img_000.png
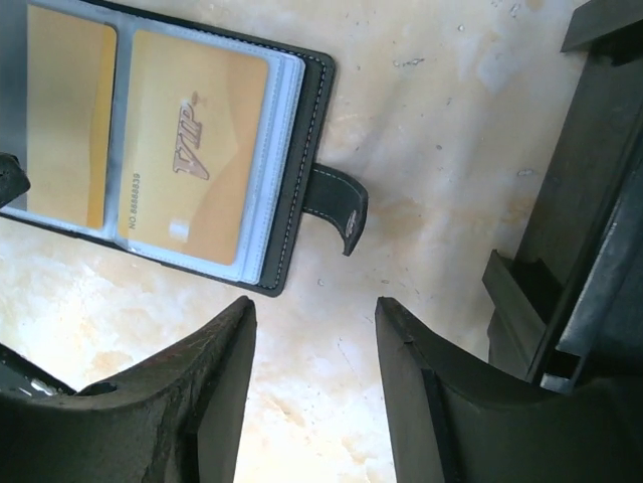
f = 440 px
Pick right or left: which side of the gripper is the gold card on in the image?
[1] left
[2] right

1

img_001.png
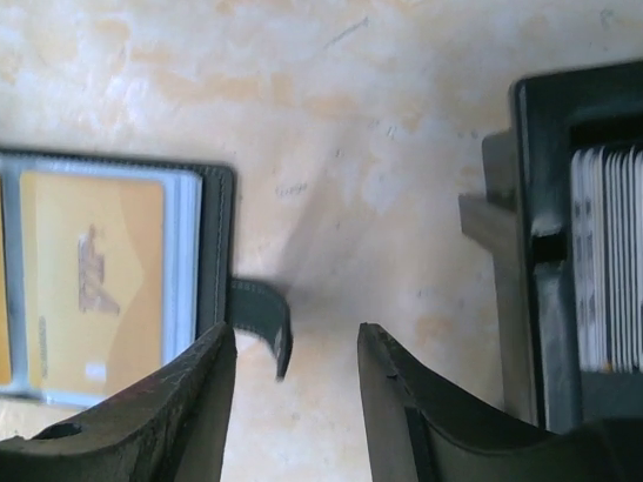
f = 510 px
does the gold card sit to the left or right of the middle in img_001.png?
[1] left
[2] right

1

